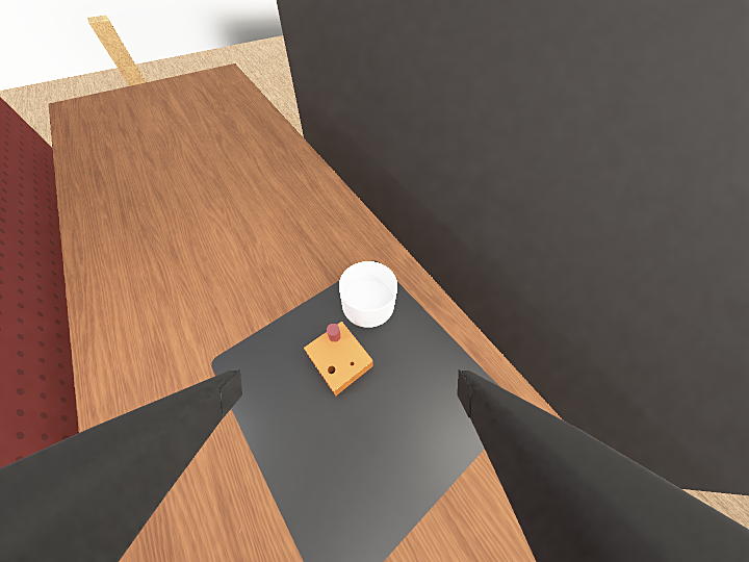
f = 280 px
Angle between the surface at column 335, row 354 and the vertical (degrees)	90
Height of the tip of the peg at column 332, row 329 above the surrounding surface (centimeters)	3.2
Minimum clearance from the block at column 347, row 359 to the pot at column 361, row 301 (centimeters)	2.1
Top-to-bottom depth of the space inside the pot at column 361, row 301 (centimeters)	6.8
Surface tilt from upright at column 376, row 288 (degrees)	89
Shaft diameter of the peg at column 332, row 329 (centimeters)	2.2
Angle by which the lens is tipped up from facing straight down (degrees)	32
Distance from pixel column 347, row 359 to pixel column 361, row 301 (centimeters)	13.6
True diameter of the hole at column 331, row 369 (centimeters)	1.3
